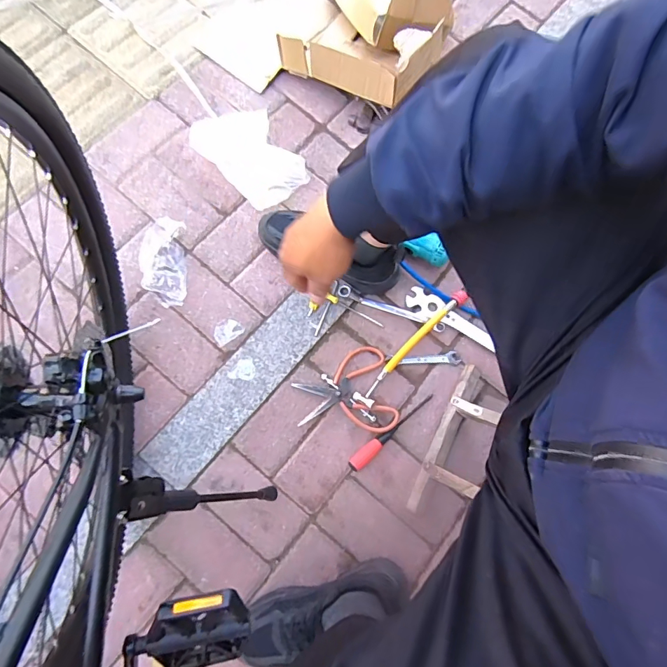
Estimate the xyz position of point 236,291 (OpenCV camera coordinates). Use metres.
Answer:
(-0.182, -0.078, 0.809)

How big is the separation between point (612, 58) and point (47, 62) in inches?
39.38

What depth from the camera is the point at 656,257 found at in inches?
15.09

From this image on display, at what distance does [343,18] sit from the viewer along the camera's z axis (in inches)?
36.95

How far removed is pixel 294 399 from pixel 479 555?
1.422 ft

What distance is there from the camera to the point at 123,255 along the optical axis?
0.794m

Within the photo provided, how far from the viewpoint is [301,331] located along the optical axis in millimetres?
818

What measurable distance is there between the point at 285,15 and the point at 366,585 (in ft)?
3.681

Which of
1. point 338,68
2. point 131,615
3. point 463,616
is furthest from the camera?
point 338,68

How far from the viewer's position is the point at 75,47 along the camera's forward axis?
85.5 cm

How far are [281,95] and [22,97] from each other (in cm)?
60.9

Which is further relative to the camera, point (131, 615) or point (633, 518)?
point (131, 615)

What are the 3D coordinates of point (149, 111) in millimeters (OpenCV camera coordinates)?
(-365, -440, 855)

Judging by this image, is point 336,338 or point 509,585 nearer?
point 509,585

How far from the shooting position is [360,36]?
907mm

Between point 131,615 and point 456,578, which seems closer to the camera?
point 456,578

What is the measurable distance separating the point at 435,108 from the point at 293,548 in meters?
0.686

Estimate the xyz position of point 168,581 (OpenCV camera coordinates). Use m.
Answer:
(-0.266, 0.400, 0.694)

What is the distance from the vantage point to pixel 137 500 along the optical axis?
49.7cm

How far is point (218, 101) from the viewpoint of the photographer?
0.883 metres

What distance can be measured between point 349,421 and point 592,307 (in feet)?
1.544

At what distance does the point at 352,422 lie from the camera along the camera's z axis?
31.00 inches

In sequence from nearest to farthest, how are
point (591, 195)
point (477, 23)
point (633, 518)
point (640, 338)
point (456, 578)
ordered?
point (633, 518)
point (640, 338)
point (591, 195)
point (456, 578)
point (477, 23)
